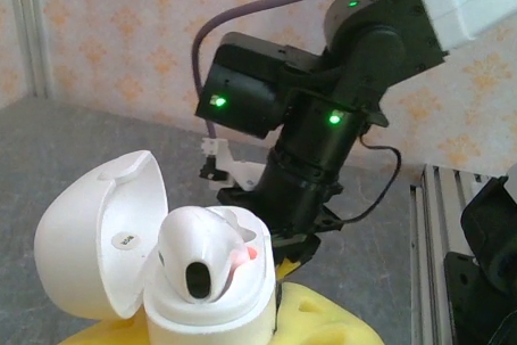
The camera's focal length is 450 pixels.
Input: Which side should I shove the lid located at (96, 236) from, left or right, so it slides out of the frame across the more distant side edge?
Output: Left.
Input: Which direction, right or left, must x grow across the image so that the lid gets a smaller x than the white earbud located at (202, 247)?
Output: Right.
